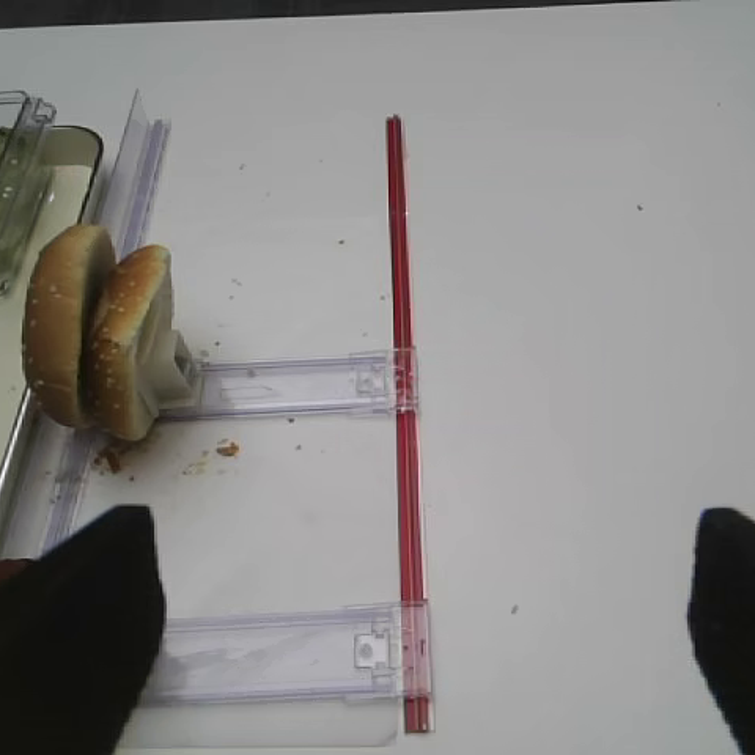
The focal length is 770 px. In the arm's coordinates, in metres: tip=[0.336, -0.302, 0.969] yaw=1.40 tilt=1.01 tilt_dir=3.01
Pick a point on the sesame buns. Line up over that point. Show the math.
Sesame buns: pixel (99, 331)
Going straight down, the gripper lands: below the image
Offset right in the image ≈ -0.145 m
Offset up in the image ≈ 0.157 m
Image right, in the arm's axes = (cos(yaw), sin(yaw)) = (cos(1.40), sin(1.40)) = (0.170, 0.985)
Image up, in the arm's axes = (-sin(yaw), cos(yaw)) = (-0.985, 0.170)
Move = offset right × image right + offset up × image up = -0.145 × (0.170, 0.985) + 0.157 × (-0.985, 0.170) = (-0.179, -0.116) m
New position = tip + move = (0.336, -0.302) + (-0.179, -0.116) = (0.157, -0.418) m
Length of the move = √((-0.179)² + (-0.116)²) = 0.213 m
Already lined up (within 0.02 m)? 0.213 ≥ 0.02, so no
